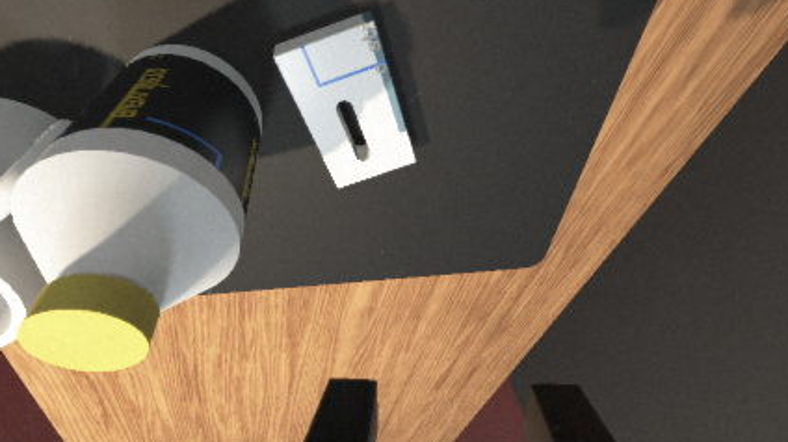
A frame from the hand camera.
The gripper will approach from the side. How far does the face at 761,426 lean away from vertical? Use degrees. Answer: 0°
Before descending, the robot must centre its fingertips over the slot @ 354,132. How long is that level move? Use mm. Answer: 16 millimeters
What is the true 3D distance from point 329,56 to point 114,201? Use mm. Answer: 122 millimeters
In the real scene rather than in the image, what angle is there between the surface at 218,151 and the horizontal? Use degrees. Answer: 90°
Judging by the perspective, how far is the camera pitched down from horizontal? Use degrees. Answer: 50°
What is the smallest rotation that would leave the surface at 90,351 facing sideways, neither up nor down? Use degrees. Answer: 90°
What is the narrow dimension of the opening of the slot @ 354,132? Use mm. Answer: 9 millimeters
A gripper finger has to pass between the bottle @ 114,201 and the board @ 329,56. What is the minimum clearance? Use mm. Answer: 22 millimeters
